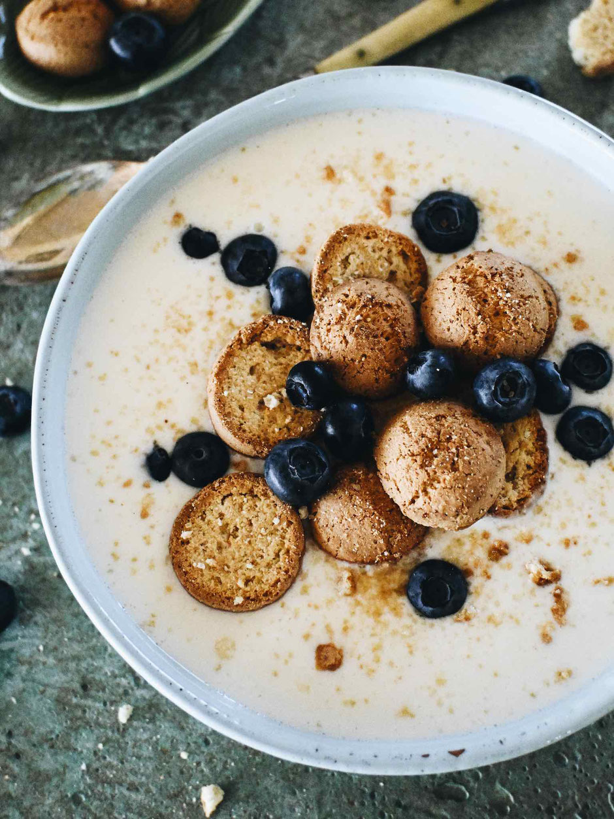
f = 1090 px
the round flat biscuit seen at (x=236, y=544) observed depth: 24cm.
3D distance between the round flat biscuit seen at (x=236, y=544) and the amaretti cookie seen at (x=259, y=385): 3cm.
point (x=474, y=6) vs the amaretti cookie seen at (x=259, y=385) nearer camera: The amaretti cookie seen at (x=259, y=385).
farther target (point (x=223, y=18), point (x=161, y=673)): Point (x=223, y=18).
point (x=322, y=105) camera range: 25cm.
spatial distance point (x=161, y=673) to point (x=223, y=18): 16cm.
